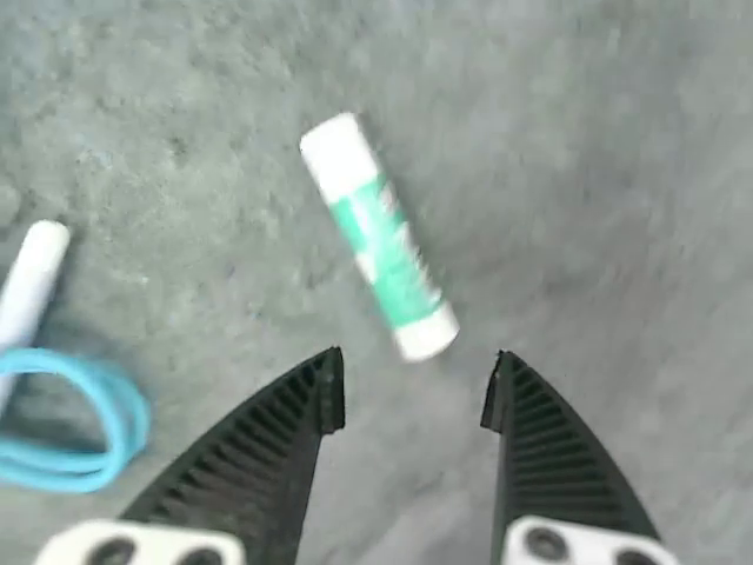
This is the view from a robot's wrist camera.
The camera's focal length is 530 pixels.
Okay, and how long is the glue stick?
8.7 cm
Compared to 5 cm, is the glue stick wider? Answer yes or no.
no
